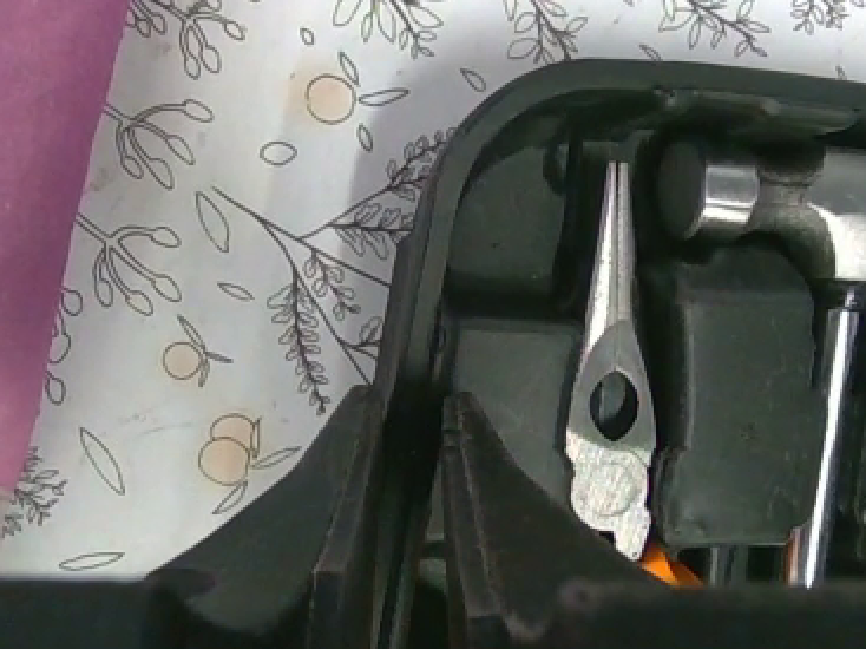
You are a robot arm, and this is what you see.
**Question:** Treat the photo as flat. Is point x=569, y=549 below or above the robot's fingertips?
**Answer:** below

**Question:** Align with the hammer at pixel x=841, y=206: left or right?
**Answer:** right

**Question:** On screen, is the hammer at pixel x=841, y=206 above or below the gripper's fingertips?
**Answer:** above

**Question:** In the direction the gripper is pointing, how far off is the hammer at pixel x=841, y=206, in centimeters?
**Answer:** 4.3 centimeters

